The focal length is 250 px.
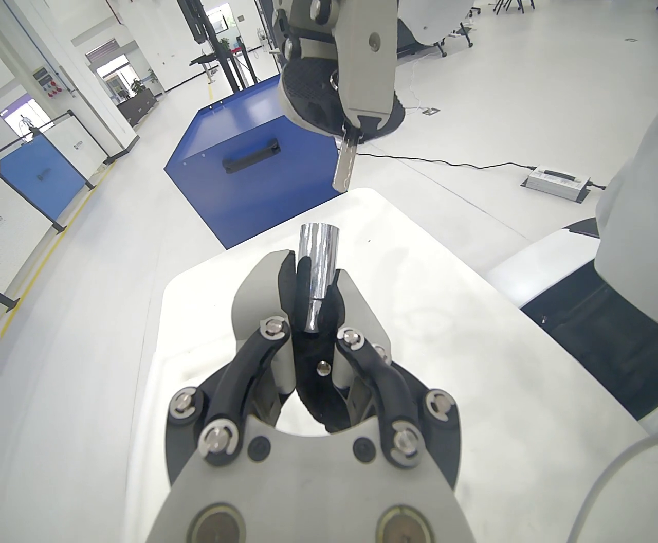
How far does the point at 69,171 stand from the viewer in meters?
3.764

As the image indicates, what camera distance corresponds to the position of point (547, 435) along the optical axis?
0.241 metres

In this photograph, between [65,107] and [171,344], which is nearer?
[171,344]

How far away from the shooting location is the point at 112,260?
2.141 metres

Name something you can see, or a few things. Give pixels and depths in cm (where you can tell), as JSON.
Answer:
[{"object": "cable lock", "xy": [319, 251]}, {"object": "blue cabinet", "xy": [245, 164], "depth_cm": 57.2}, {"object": "key", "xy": [344, 166]}]

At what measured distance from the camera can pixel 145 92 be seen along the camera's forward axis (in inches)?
220.19

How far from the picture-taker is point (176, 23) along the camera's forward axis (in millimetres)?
4867

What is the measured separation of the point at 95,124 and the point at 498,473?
267.72 inches

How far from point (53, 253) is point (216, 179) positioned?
12.078 feet

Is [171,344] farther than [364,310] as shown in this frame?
Yes

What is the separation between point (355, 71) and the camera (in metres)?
0.091

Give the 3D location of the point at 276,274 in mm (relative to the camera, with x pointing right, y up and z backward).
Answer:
(-17, 1, -108)

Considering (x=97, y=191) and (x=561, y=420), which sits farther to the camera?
(x=97, y=191)

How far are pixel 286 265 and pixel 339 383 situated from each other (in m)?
0.056

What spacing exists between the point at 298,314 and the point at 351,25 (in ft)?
0.373

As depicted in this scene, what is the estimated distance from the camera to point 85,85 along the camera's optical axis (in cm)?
404.7

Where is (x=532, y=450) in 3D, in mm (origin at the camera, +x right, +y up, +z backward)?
(229, -184, -237)

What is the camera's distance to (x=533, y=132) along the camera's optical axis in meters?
1.577
